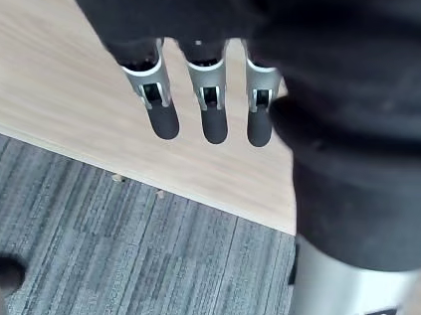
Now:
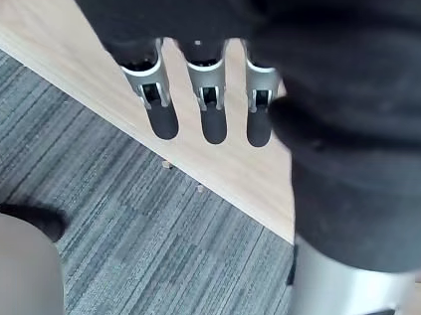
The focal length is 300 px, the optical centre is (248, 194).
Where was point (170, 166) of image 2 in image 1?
[123, 179]
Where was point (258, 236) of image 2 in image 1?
[233, 227]
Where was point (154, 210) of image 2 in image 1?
[117, 229]
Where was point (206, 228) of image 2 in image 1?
[177, 233]
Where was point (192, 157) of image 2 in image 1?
[142, 166]
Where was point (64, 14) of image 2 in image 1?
out of view
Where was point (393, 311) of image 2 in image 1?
on the gripper
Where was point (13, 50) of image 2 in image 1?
out of view
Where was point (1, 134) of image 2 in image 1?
out of view
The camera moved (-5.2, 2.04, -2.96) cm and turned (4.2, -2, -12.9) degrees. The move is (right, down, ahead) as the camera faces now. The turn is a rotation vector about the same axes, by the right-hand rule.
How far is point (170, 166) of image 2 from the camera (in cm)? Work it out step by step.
In image 1: (123, 179)
Lens distortion: small
Without the rotation = (123, 179) rotated by (-4.2, 2, 12.9) degrees = (139, 175)
Shift in x = 139 - 170 = -31 px
Pixels from centre = 139 - 248 = -109 px
Depth = (focal length · move right - pixels from centre · move ahead) / shift = (300 · (-5.2) - (-109) · (-2.96)) / (-31) = (-1560 - 322.64) / (-31) = -1882.64 / (-31) = 60.7 cm
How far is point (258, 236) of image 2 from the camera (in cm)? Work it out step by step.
In image 1: (233, 227)
Lens distortion: small
Without the rotation = (233, 227) rotated by (-4.2, 2, 12.9) degrees = (234, 246)
Shift in x = 234 - 258 = -24 px
Pixels from centre = 234 - 248 = -14 px
Depth = (focal length · move right - pixels from centre · move ahead) / shift = (300 · (-5.2) - (-14) · (-2.96)) / (-24) = (-1560 - 41.44) / (-24) = -1601.44 / (-24) = 66.7 cm
